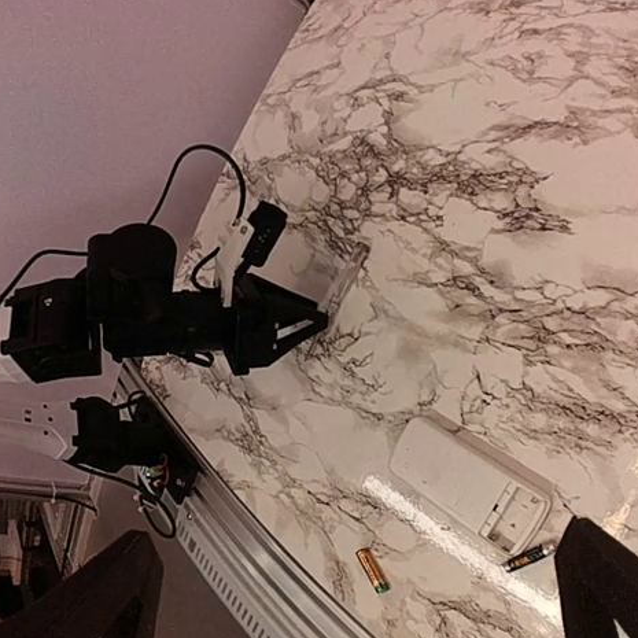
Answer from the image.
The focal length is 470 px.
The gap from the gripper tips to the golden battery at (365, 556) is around 12.7 in.
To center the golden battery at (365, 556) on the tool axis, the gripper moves 0.5 in to the right and 10.4 in down.
